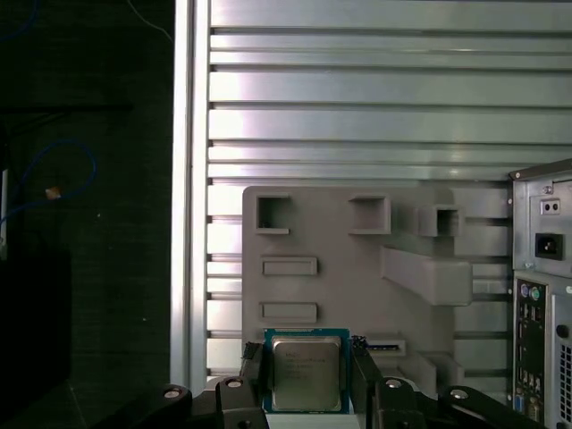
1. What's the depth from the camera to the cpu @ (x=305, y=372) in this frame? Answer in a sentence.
From the lens, the cpu @ (x=305, y=372) is about 14.3 cm away.
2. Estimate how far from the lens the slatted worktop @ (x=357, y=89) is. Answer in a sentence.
From the look of it, the slatted worktop @ (x=357, y=89) is 37.2 cm from the camera.
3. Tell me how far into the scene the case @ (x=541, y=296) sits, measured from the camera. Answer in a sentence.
The range from the camera to the case @ (x=541, y=296) is 32.1 cm.
